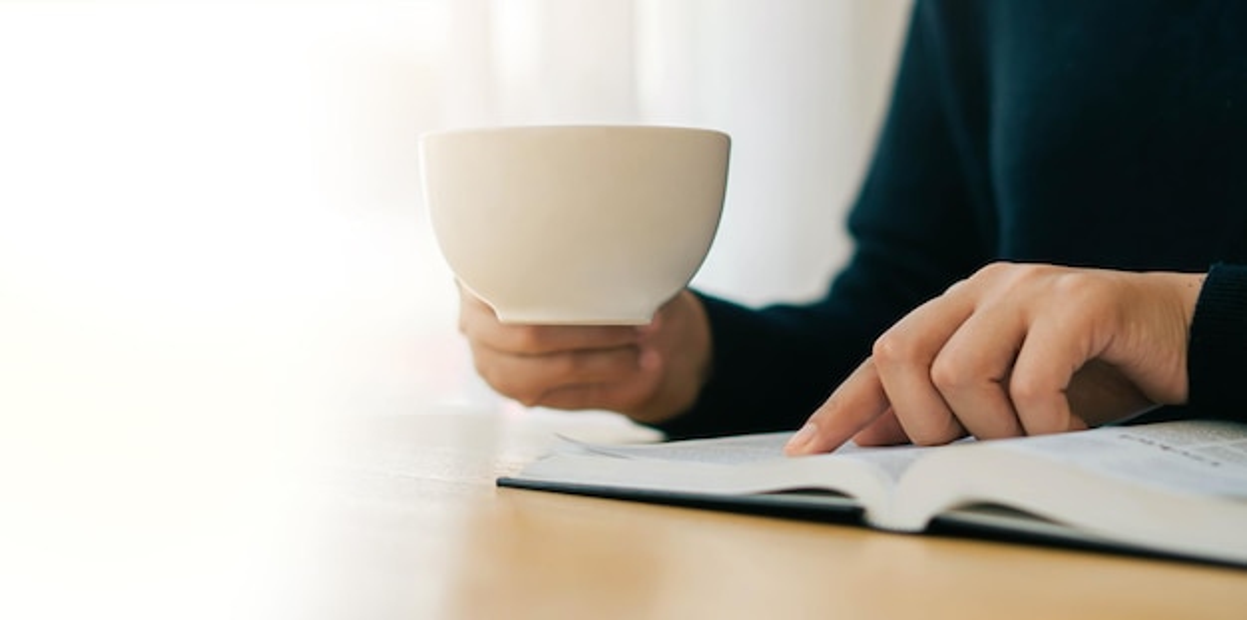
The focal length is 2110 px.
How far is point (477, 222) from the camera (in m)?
0.786
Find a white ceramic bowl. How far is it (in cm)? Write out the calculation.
Location: (576, 214)
Endpoints: (433, 218), (720, 214)
Apparent size = √((720 − 433)² + (218 − 214)²) = 287 px
Real size ≈ 10.6 cm
Depth = focal length × real size / apparent size = 2110 × 10.6 / 287 = 77.9 cm
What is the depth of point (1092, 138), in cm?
111.1
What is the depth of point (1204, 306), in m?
0.761
